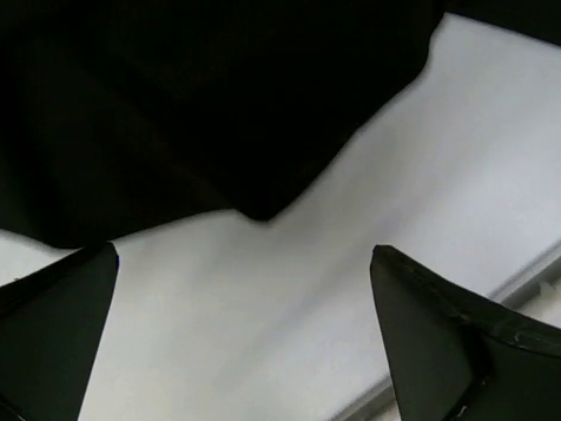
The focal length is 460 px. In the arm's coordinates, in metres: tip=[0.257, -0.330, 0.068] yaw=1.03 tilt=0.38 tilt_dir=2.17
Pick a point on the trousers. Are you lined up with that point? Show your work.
Trousers: pixel (185, 57)
Where the gripper would land: (228, 192)
Error right in the picture ≈ -0.012 m
Error up in the picture ≈ 0.053 m
Picture right, in the arm's axes = (cos(yaw), sin(yaw)) = (cos(1.03), sin(1.03)) = (0.515, 0.857)
Picture up, in the arm's axes = (-sin(yaw), cos(yaw)) = (-0.857, 0.515)
Move = error right × picture right + error up × picture up = -0.012 × (0.515, 0.857) + 0.053 × (-0.857, 0.515) = (-0.052, 0.017) m
Target = tip + move = (0.257, -0.330) + (-0.052, 0.017) = (0.205, -0.313) m
Distance to move = √((-0.052)² + 0.017²) = 0.055 m
Lined up (within 0.02 m)? 0.055 ≥ 0.02, so no
